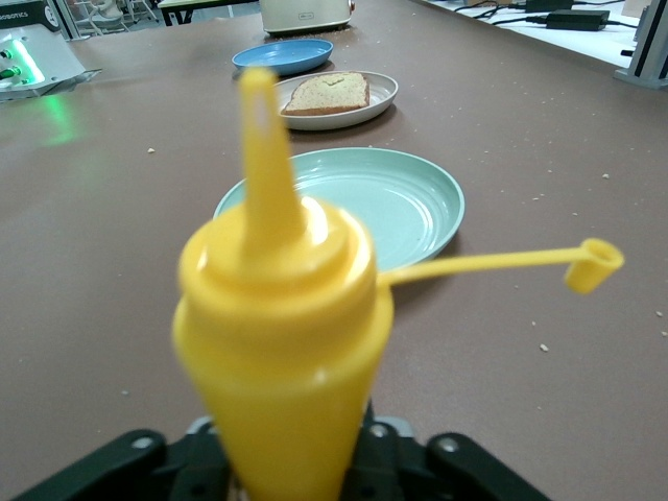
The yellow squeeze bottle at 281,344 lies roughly 4 in from the fingertips.
